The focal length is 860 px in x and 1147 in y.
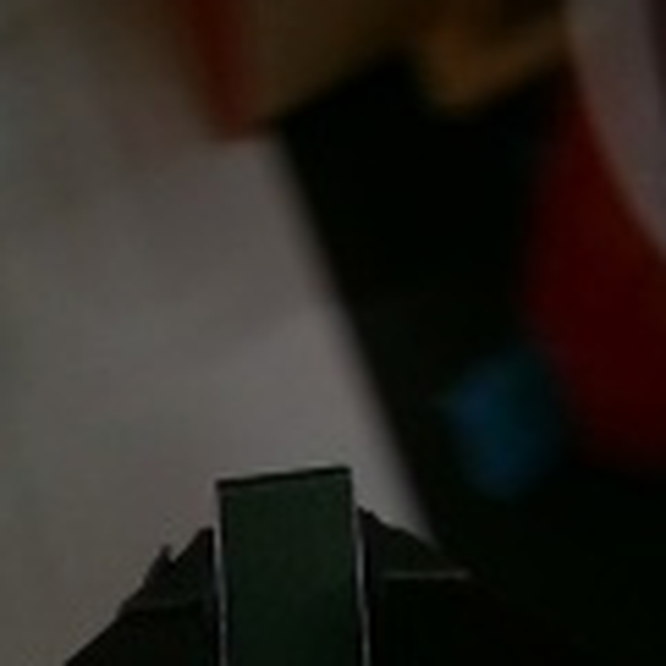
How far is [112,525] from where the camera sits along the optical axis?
0.229 m

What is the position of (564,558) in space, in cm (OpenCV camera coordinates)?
(6.1, 4.5, 23.3)

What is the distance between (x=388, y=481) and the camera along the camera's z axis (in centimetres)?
23.6

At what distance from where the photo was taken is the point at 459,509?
0.774 ft

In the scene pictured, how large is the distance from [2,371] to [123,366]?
0.035 metres

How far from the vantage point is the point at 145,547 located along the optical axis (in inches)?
8.97

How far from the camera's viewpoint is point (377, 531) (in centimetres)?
13.4

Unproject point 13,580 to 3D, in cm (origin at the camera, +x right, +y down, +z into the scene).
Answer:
(-8.6, 5.0, 22.2)

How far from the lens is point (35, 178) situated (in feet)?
0.837

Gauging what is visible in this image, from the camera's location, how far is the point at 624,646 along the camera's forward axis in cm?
22.6

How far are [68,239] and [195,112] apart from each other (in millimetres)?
47

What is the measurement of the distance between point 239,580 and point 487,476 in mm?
131

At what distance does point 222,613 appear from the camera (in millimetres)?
118

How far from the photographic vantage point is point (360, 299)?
25.0cm

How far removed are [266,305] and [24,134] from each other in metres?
0.084

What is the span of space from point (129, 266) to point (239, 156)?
4.1 centimetres

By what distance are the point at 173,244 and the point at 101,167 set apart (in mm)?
29

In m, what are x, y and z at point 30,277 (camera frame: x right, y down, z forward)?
(-0.088, -0.012, 0.247)
